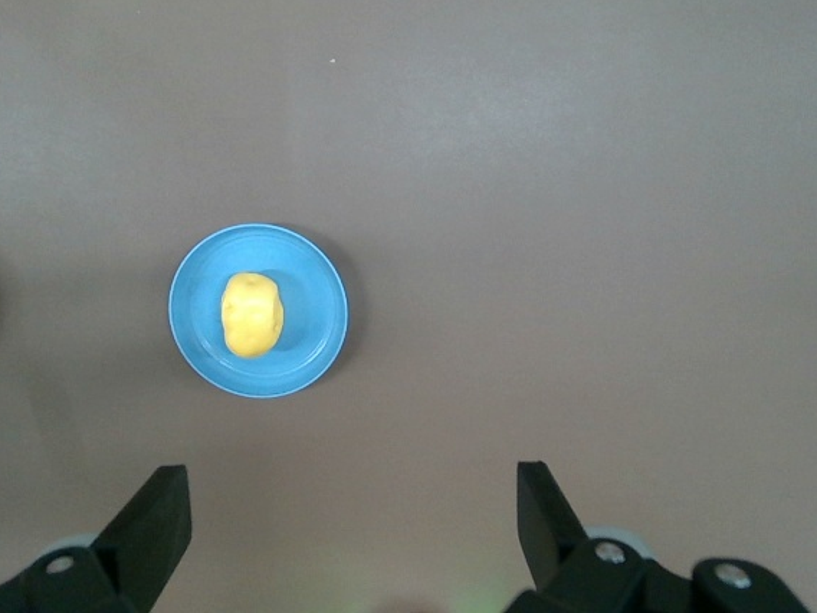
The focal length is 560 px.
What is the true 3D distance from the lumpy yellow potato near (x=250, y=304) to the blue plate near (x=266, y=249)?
Approximately 7 cm.

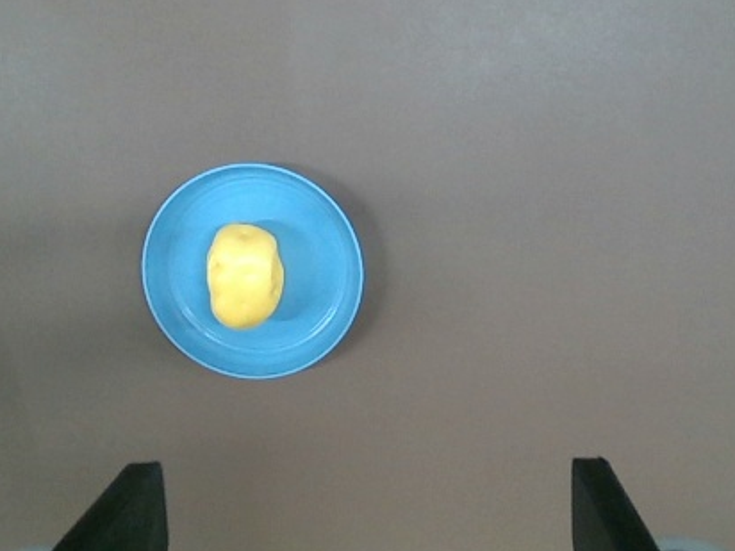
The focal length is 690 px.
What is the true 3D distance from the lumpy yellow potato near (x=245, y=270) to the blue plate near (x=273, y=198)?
Approximately 7 cm.

